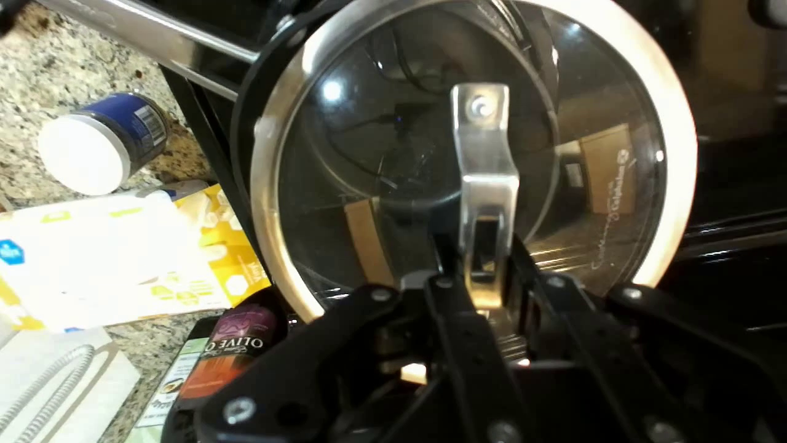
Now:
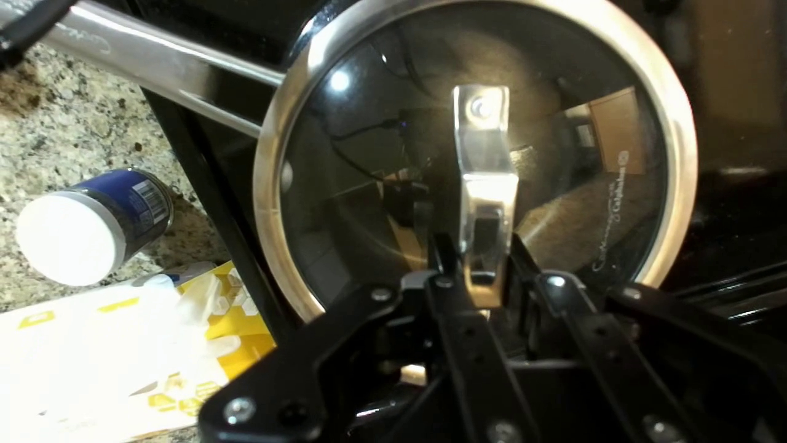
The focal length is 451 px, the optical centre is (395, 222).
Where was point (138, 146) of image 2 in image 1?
[138, 73]
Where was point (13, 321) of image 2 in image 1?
[35, 216]
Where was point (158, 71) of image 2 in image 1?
[155, 42]
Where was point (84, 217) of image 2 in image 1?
[94, 139]
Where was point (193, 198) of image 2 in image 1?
[187, 125]
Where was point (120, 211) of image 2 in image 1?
[125, 135]
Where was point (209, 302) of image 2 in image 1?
[201, 216]
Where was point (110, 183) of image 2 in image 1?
[115, 108]
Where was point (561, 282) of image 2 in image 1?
moved
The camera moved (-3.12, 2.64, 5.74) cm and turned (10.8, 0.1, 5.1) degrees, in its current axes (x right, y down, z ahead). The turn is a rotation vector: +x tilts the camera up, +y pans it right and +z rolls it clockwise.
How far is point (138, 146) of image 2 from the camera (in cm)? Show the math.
In image 1: (138, 73)
Lens distortion: small
With the camera's turn undone = (138, 73) rotated by (-10.8, -0.1, -5.1) degrees = (139, 185)
Shift in y = 185 - 146 = 39 px
Pixels from centre = 185 - 222 = -37 px
Depth = (focal length × move down - pixels from centre × move ahead) / shift = (451 × 2.64 - (-37) × 5.74) / 39 = (1190.64 - (-212.38)) / 39 = 1403.02 / 39 = 36.0 cm
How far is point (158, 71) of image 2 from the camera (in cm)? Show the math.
In image 1: (155, 42)
Lens distortion: small
With the camera's turn undone = (155, 42) rotated by (-10.8, -0.1, -5.1) degrees = (155, 155)
Shift in y = 155 - 71 = 84 px
Pixels from centre = 155 - 222 = -67 px
Depth = (focal length × move down - pixels from centre × move ahead) / shift = (451 × 2.64 - (-67) × 5.74) / 84 = (1190.64 - (-384.58)) / 84 = 1575.22 / 84 = 18.8 cm
